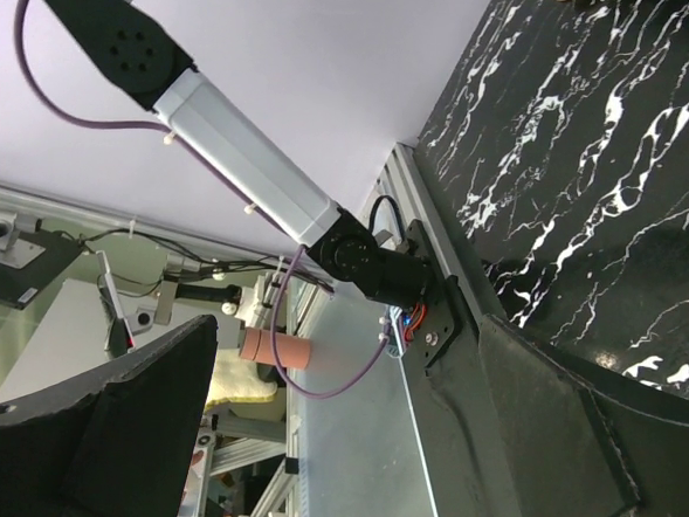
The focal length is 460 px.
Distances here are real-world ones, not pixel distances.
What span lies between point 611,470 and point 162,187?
803 millimetres

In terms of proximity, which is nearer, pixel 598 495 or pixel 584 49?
pixel 598 495

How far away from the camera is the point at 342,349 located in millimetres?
753

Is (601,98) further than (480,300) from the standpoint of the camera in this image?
No

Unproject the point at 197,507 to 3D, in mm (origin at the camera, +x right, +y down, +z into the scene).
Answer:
(-657, 1106, 2017)

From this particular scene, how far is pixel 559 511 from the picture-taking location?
9.1 centimetres

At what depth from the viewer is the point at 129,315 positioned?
76.4 centimetres

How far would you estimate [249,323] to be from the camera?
1482 mm

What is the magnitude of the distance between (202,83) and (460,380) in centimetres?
35.9

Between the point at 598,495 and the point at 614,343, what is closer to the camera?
the point at 598,495

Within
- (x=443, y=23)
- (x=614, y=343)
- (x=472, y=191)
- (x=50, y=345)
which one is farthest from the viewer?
(x=50, y=345)

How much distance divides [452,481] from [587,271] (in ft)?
0.72

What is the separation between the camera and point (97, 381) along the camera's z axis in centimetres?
9.0

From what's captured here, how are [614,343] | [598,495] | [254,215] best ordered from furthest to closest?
[254,215], [614,343], [598,495]

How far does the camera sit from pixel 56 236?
2.967ft

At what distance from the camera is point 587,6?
1.309 ft

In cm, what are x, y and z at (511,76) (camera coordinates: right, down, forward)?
(17.9, -19.4, 48.6)

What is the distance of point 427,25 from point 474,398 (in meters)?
0.52

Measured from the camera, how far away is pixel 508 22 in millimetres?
521

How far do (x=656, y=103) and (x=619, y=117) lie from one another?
0.03m

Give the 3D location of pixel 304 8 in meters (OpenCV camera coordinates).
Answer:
(-0.055, -0.342, 0.628)

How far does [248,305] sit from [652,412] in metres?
1.48

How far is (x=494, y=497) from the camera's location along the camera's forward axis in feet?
1.15
